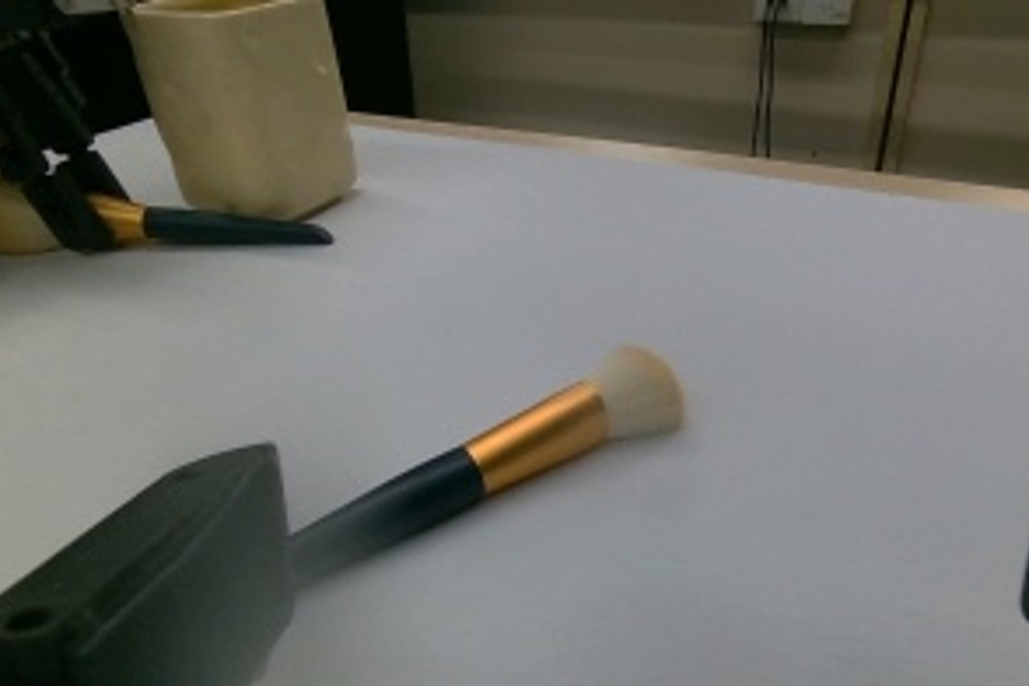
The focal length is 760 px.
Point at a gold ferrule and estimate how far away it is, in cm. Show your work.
Pixel: (558, 428)
Edges: (480, 468), (602, 407)
Apparent size = sqrt((602 - 480)^2 + (468 - 407)^2) = 136 px
Actual size: about 4.4 cm
Distance = focal length * actual size / apparent size = 760 * 4.4 / 136 = 24.6 cm
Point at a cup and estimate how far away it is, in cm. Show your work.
Pixel: (236, 57)
Edges: (157, 123), (342, 84)
Apparent size = sqrt((342 - 157)^2 + (123 - 84)^2) = 189 px
Actual size: about 9.8 cm
Distance = focal length * actual size / apparent size = 760 * 9.8 / 189 = 39.4 cm
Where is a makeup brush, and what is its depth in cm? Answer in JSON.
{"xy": [621, 404], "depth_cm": 24.5}
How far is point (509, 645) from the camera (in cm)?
18.9
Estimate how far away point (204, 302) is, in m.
0.349
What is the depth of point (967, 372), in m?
0.279
